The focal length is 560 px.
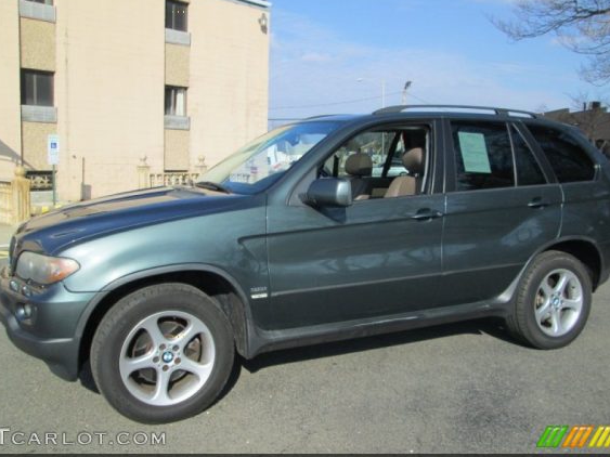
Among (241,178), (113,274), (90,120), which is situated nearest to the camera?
(113,274)

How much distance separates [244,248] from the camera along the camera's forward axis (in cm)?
342

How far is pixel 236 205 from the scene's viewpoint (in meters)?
3.47

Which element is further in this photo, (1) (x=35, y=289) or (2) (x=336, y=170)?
(2) (x=336, y=170)

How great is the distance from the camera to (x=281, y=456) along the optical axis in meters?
3.01

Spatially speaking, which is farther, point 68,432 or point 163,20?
point 163,20

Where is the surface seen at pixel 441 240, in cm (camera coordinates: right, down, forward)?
(97, 9, 403)

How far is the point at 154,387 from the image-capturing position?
3.36 m

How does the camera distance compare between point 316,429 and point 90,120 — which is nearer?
point 316,429

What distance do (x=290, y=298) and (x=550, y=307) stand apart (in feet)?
7.63

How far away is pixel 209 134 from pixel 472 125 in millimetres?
20285

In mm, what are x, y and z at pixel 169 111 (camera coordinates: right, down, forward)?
(-5448, -4730, 22534)

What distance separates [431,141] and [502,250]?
0.99 meters

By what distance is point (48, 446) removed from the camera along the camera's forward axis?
3.07 m

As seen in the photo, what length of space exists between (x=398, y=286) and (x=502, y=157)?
1.43m

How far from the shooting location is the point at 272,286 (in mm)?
3513

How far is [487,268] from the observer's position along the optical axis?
4252mm

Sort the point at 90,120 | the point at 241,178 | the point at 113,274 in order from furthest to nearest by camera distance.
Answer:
the point at 90,120 > the point at 241,178 > the point at 113,274

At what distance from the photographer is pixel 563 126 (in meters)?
4.88

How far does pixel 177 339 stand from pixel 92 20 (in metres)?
19.0

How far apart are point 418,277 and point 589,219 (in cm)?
177

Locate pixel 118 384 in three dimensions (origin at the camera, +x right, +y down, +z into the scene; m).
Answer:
(-1.04, 0.88, 3.17)

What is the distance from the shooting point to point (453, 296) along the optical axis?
4173 mm
